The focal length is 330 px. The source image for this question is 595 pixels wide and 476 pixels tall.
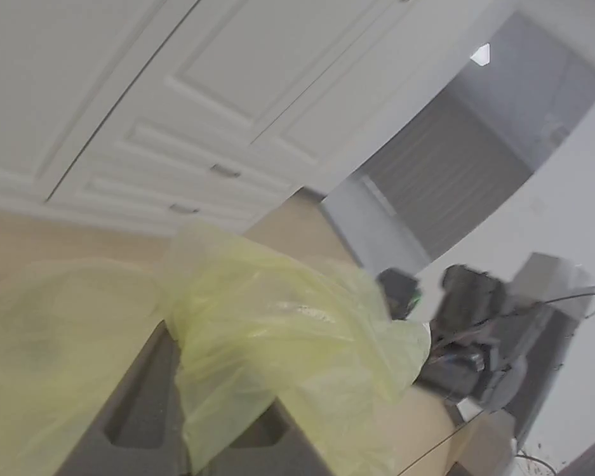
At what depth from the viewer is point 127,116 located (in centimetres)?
54.4

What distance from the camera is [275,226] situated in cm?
186.0

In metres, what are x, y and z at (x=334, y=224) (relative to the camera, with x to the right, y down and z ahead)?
(0.308, -0.109, 2.851)

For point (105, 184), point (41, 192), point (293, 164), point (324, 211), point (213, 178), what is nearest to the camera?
point (41, 192)

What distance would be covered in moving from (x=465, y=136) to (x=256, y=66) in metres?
6.42

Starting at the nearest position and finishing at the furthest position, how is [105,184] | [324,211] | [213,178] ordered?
[105,184], [213,178], [324,211]

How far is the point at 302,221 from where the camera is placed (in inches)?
90.61

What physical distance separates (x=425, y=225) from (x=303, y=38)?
5995mm

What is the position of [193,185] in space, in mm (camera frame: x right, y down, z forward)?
(-281, -141, 868)

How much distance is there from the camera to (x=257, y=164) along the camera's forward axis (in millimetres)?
947

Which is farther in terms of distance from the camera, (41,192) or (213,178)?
(213,178)

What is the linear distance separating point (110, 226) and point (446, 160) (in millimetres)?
6398

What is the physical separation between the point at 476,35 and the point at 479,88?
334.0 cm

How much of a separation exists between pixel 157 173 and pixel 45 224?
0.32 metres

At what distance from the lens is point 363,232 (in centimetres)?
353.9

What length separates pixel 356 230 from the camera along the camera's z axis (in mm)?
3375

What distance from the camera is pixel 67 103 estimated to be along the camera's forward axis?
17.46 inches

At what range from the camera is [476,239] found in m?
2.32

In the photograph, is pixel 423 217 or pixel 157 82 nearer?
pixel 157 82

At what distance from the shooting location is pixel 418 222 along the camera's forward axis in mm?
6111

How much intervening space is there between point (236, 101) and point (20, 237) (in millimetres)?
604

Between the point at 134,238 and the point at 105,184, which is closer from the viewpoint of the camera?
the point at 105,184

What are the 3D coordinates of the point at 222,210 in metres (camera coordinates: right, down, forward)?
(-0.244, -0.088, 1.076)
